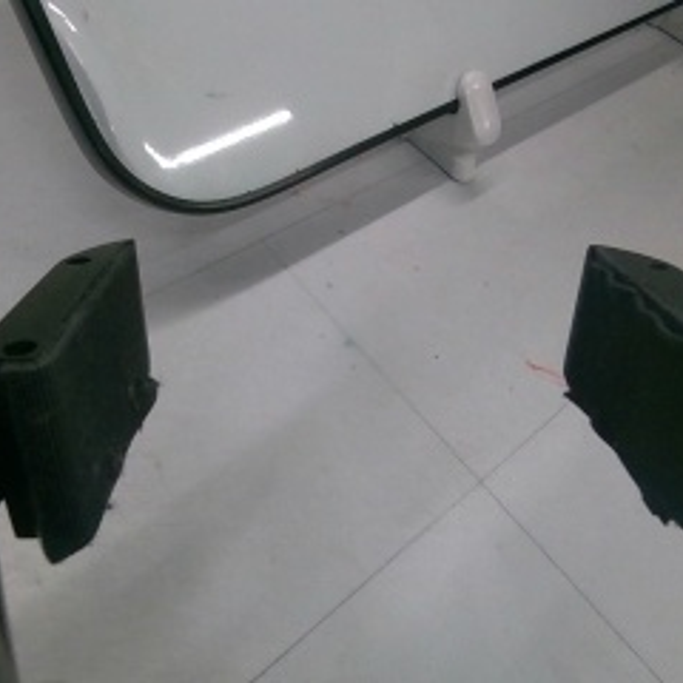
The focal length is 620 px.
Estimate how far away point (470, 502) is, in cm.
15.1
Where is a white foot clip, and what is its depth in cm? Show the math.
Location: (453, 138)
Endpoints: (435, 160), (496, 96)
Size in pixels = sqrt((496 - 435)**2 + (160 - 96)**2) = 88 px
True size ~ 2.8 cm
Distance = focal length * true size / size in pixels = 620 * 2.8 / 88 = 19.7 cm
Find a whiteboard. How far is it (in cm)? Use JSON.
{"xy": [226, 92], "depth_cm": 14.8}
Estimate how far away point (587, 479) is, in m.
0.160
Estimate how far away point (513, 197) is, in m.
0.212
